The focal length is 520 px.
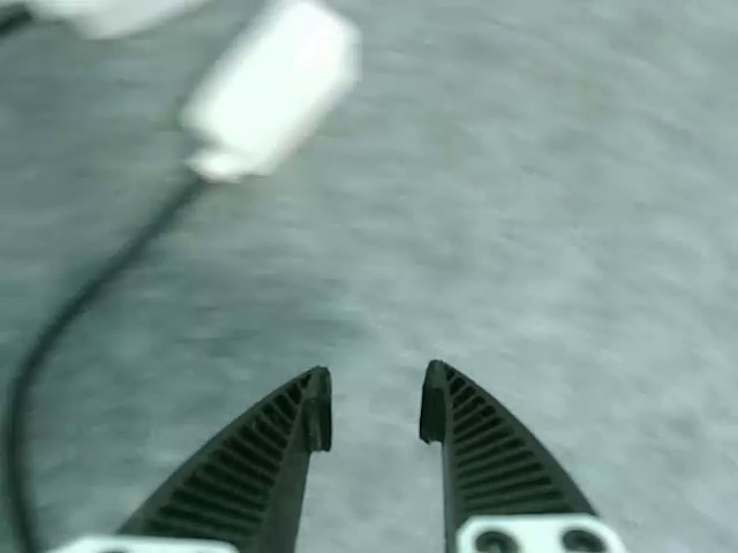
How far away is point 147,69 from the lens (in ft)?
0.57

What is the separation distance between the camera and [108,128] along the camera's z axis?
0.560 ft

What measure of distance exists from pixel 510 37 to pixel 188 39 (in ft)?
0.36

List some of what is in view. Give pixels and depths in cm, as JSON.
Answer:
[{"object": "white rectangular block", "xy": [278, 88], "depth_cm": 16.8}]

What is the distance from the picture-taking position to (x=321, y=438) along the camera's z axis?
11.5 centimetres

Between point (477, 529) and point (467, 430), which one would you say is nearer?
point (477, 529)

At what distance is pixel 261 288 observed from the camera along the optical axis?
0.543 feet

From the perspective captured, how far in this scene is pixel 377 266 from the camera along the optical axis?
16.8 cm

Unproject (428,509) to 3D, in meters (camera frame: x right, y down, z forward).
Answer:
(0.014, 0.070, 0.158)

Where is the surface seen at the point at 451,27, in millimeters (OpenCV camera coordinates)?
(24, -88, 182)

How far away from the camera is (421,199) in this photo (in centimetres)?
17.3

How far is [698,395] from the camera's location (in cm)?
16.7

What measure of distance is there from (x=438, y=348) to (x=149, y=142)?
116 mm

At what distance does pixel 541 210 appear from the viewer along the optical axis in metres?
0.17

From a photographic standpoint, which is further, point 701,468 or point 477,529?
point 701,468

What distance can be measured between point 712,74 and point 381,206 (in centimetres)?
12.9

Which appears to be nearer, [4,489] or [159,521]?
[159,521]

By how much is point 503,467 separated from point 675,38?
174mm
